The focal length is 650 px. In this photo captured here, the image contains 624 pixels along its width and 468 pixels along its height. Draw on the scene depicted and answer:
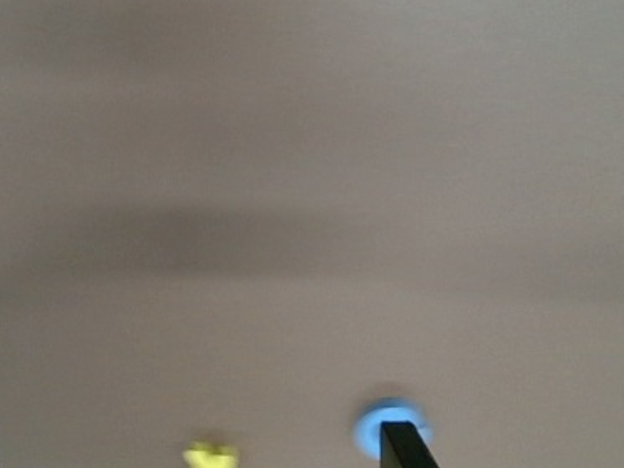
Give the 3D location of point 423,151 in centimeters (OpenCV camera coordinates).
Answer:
(4.7, -3.6, 28.4)

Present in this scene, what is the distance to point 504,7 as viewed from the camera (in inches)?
10.33

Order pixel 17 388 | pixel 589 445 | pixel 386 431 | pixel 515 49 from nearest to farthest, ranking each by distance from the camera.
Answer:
pixel 386 431, pixel 515 49, pixel 17 388, pixel 589 445

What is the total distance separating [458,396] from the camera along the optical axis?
1.091 feet

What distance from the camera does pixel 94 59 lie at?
10.33 inches

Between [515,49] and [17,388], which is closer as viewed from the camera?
[515,49]

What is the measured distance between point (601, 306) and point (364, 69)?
0.511 feet

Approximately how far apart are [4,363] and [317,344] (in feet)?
0.523

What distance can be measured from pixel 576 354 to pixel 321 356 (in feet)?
0.392

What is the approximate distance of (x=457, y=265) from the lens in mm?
305

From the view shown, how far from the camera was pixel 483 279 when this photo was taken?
0.308 meters

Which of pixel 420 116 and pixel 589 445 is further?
pixel 589 445

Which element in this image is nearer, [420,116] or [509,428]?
[420,116]

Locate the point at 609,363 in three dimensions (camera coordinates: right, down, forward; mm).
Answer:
(139, 60, 328)

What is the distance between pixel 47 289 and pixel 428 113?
7.64 inches

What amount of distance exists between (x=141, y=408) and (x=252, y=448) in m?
0.061

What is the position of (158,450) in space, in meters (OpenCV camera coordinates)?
(-0.081, 0.114, 0.341)

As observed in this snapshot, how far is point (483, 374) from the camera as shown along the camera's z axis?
1.076 ft

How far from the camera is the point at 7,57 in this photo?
260 millimetres

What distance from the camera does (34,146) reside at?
0.276 metres

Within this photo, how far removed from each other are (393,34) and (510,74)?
51 millimetres

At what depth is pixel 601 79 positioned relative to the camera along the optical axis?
0.903 ft

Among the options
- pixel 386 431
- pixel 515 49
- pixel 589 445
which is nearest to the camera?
pixel 386 431
